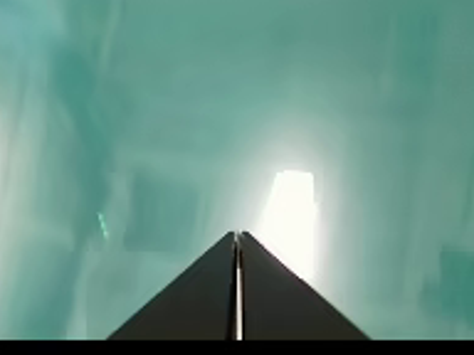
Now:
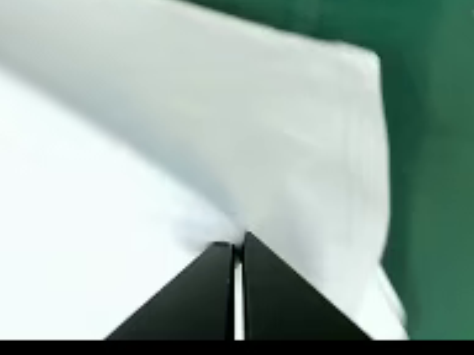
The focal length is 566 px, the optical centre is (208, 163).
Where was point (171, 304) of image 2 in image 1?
on the gripper
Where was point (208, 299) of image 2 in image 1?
on the gripper
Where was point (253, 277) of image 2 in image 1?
on the gripper
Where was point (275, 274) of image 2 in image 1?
on the gripper
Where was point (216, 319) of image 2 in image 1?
on the gripper
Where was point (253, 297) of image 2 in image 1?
on the gripper
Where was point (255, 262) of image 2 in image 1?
on the gripper
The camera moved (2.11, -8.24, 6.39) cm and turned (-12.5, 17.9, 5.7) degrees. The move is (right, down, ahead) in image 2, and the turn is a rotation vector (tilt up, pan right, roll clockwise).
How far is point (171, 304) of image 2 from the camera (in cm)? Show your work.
Same point in image 1: it moves with the camera, so can't triangulate
Estimated depth: about 11.8 cm
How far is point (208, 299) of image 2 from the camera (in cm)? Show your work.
Same point in image 1: it moves with the camera, so can't triangulate
Estimated depth: about 12.2 cm
